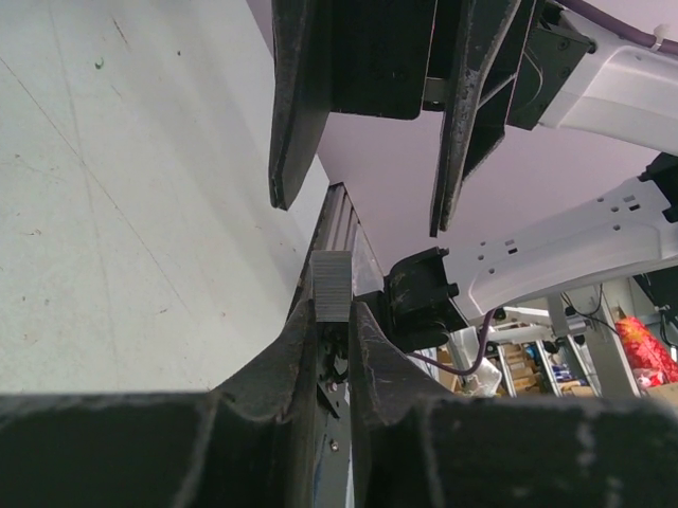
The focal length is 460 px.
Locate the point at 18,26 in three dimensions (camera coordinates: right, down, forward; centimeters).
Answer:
(-16.6, -11.8, 23.4)

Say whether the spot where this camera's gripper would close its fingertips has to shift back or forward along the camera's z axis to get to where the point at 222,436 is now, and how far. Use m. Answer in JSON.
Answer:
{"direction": "back", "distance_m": 0.114}

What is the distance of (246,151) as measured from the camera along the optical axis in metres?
0.452

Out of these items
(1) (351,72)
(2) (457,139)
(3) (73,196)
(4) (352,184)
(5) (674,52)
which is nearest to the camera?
(2) (457,139)

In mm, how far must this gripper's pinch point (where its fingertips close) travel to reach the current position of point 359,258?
576

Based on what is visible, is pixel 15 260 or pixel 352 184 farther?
pixel 352 184

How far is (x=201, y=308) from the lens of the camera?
12.28 inches

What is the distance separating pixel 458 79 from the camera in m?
0.126

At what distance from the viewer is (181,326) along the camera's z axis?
28.8 centimetres

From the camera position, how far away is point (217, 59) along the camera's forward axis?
44.9 cm

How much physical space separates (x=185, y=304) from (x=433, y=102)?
0.203 meters

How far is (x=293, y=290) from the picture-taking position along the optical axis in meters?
0.465

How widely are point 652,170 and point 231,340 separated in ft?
1.264

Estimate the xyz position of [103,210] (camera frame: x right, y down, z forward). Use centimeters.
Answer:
(-13.2, -2.5, 25.3)

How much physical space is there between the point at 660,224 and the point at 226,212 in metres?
0.360

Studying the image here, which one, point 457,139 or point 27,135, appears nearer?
point 457,139

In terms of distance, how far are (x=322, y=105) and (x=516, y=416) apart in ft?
0.496

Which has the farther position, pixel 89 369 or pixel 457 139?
pixel 89 369

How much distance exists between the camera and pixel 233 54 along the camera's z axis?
0.491 metres

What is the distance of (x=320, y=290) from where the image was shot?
0.143 m

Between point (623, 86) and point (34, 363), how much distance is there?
34.8cm

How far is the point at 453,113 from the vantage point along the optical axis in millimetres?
125

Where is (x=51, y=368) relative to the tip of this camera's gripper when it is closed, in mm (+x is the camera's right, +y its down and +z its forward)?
(-124, 32, 48)

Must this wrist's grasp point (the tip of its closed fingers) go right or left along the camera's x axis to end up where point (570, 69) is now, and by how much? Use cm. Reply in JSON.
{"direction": "right", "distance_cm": 13.4}

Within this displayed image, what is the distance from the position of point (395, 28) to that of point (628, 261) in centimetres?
33.4

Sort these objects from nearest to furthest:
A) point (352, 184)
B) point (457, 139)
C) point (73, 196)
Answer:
point (457, 139), point (73, 196), point (352, 184)

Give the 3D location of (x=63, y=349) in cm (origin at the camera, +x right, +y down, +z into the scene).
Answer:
(-12.6, 4.4, 20.6)
